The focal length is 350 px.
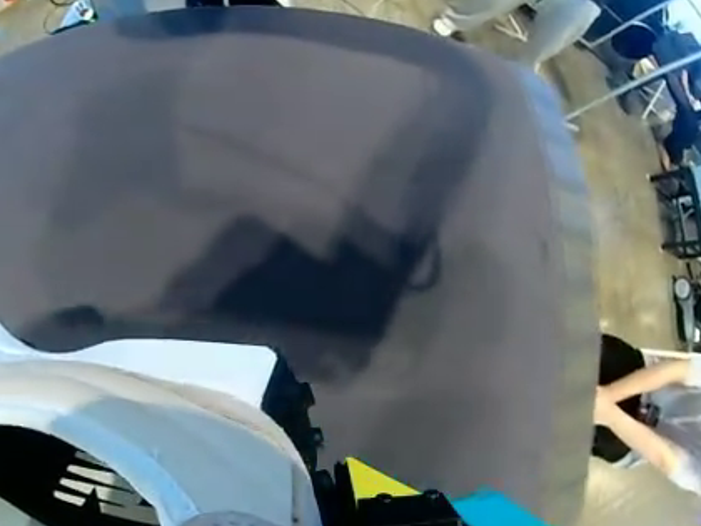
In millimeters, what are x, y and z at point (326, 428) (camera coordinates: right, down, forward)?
(-22, 161, 318)

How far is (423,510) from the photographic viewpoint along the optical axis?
7.2 centimetres

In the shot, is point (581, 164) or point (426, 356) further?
point (581, 164)

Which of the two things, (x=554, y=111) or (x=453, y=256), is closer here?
(x=453, y=256)

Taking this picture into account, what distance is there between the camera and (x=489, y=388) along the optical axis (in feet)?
1.249

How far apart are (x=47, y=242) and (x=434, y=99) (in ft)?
1.578

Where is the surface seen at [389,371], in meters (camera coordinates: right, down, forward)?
(0.041, 0.109, 0.346)

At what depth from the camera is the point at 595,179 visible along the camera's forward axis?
174.9 cm

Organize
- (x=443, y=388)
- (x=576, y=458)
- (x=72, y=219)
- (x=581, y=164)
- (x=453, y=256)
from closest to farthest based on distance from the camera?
(x=72, y=219), (x=443, y=388), (x=453, y=256), (x=576, y=458), (x=581, y=164)

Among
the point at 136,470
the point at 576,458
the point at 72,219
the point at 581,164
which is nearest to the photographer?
the point at 136,470

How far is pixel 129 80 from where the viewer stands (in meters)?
0.312

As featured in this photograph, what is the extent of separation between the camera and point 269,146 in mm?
346

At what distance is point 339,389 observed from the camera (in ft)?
1.076

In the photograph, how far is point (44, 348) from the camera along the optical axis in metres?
0.245

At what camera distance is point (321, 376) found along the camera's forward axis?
12.78 inches

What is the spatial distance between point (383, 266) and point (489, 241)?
0.150 meters

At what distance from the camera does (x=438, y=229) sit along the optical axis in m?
0.389

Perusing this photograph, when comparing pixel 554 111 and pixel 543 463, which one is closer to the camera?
pixel 543 463

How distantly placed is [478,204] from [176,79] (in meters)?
0.382

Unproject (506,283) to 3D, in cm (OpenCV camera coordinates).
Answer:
(19.4, 1.8, 41.0)

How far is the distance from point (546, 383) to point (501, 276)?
16.6 centimetres

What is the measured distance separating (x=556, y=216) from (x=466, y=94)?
0.216 m

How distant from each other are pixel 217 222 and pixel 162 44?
0.849 feet
